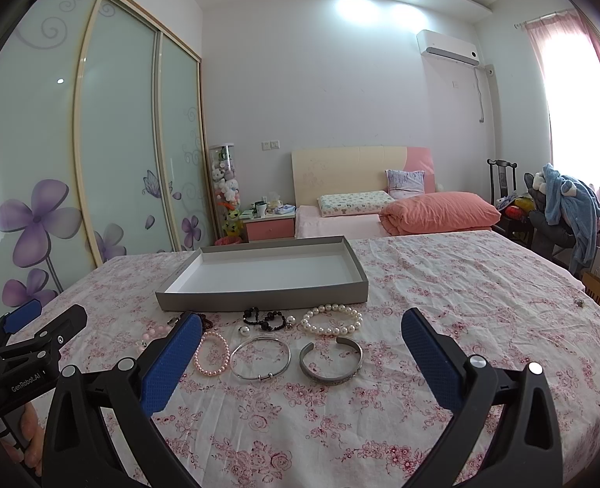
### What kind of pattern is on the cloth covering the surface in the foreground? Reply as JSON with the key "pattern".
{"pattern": "floral"}

### Distance of the coral quilt at (439,212) from the lens? I need it in centimeters. Answer in JSON.
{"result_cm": 116.2}

### What depth would a depth sensor at the camera report for point (117,173)? I need it in centimeters. Answer in JSON.
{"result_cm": 102.9}

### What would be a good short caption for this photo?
Bracelets and a tray in a bedroom

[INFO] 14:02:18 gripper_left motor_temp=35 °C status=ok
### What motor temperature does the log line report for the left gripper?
35 °C

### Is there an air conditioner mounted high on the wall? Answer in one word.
Yes

